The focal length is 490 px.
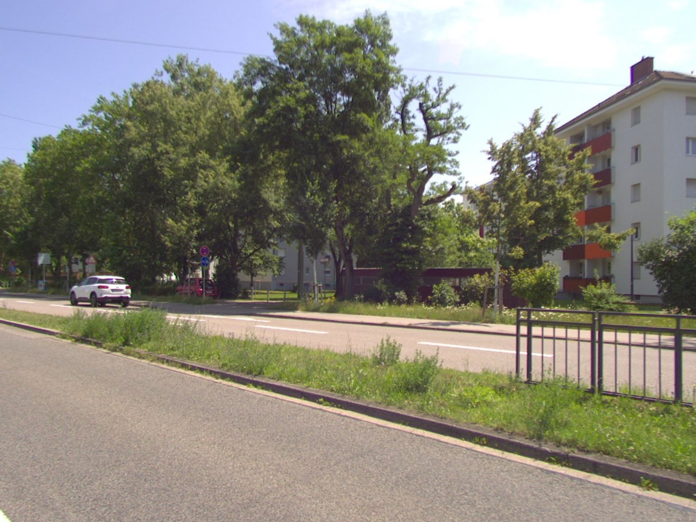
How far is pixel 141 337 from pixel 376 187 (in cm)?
2084

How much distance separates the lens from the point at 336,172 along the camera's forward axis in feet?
86.8

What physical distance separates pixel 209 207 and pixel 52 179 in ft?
88.1

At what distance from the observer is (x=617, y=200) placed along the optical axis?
3602 centimetres

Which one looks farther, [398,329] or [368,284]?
[368,284]

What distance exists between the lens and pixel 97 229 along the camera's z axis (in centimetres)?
4380

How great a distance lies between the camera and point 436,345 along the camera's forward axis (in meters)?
10.7

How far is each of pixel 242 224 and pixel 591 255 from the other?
1052 inches

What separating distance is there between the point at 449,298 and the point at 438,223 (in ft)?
18.1

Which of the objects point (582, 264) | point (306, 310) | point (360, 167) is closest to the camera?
point (306, 310)

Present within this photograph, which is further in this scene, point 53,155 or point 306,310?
point 53,155

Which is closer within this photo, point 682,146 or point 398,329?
point 398,329

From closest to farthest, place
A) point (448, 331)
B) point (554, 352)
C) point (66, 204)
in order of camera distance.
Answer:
1. point (554, 352)
2. point (448, 331)
3. point (66, 204)

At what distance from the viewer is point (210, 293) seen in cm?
3399

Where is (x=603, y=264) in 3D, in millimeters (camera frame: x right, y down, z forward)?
(20009, 252, 38346)

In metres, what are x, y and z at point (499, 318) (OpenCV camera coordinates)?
(5.17, 1.93, 16.71)

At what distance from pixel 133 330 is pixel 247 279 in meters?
61.4

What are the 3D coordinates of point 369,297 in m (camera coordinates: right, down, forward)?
(1.15, 1.91, 26.51)

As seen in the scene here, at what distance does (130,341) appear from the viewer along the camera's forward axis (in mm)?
9336

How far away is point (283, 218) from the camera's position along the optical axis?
36.1 m

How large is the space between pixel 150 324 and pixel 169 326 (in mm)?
1206

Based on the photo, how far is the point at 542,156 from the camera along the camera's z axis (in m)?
26.6

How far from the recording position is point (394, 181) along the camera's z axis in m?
26.2
